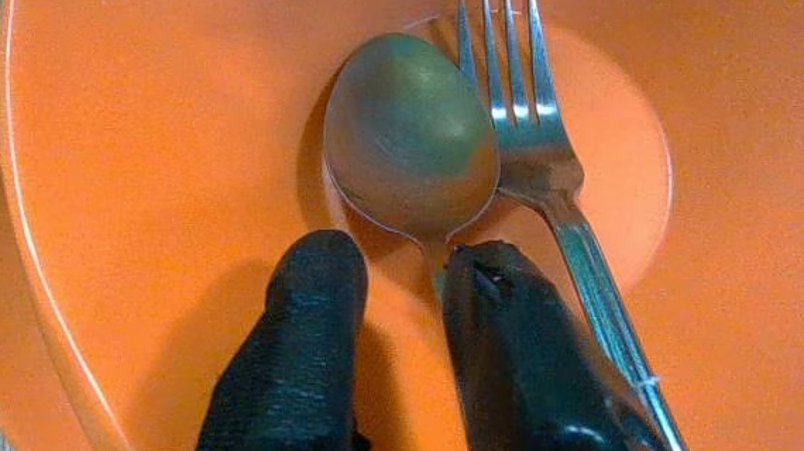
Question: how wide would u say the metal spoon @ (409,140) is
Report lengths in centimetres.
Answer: Edge to edge, the metal spoon @ (409,140) spans 5 centimetres.

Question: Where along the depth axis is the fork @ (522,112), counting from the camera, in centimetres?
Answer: Seen from the camera, the fork @ (522,112) lies at a depth of 14 centimetres.

